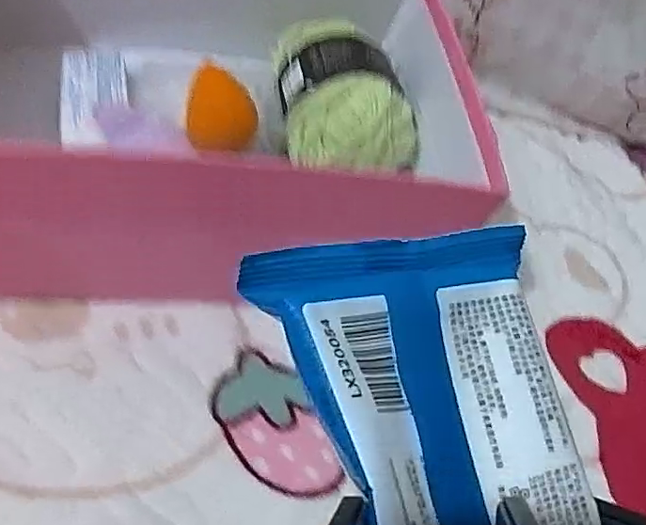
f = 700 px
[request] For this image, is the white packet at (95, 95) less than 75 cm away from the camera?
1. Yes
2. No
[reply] 1
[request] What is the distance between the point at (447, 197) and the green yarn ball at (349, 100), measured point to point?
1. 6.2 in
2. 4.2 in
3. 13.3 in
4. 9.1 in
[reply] 2
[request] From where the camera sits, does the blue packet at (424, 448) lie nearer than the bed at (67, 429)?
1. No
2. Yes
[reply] 2
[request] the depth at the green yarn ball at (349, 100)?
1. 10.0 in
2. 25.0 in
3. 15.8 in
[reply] 3
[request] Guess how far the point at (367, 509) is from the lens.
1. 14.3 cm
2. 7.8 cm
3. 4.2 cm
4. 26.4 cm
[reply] 1
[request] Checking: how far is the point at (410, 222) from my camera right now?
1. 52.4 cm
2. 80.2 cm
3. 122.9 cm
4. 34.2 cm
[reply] 4
